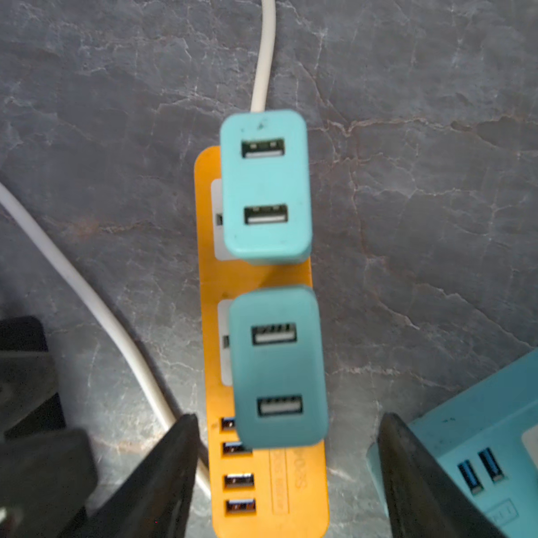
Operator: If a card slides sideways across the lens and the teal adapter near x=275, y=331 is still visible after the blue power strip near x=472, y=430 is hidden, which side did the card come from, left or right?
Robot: Right
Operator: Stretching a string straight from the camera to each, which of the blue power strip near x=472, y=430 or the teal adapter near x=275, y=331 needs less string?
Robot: The teal adapter
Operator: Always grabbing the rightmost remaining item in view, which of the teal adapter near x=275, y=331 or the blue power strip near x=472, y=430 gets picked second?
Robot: The teal adapter
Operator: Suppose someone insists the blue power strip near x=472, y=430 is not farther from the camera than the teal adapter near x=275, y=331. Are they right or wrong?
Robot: Wrong
